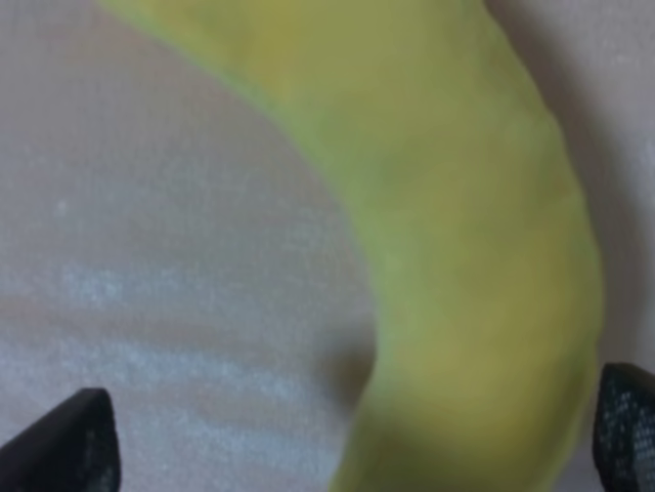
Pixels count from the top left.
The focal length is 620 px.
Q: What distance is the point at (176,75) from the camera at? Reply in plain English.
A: 156 millimetres or so.
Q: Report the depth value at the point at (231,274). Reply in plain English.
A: About 164 millimetres.
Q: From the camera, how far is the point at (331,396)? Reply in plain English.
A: It's 168 millimetres away.
